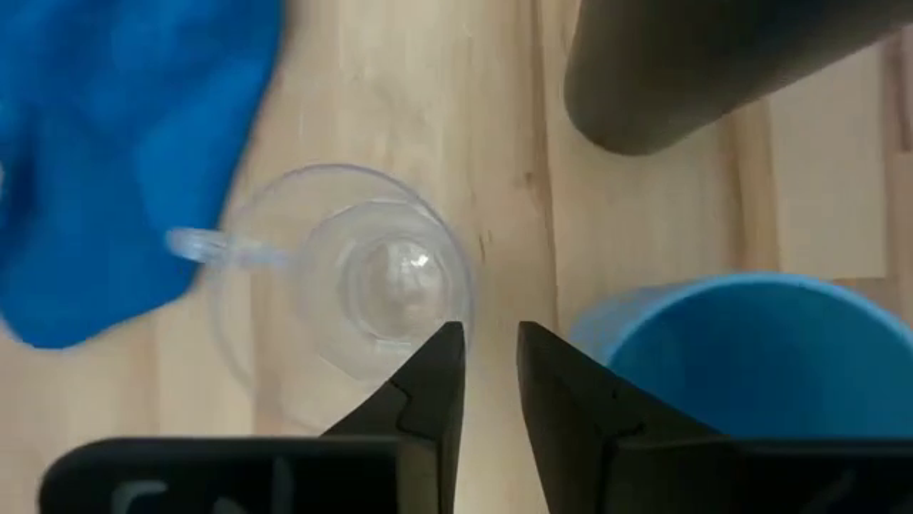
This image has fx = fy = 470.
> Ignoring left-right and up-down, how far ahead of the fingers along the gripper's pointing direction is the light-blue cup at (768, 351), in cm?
2.5 cm or so.
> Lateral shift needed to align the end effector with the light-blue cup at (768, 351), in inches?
3.3 in to the right, roughly.
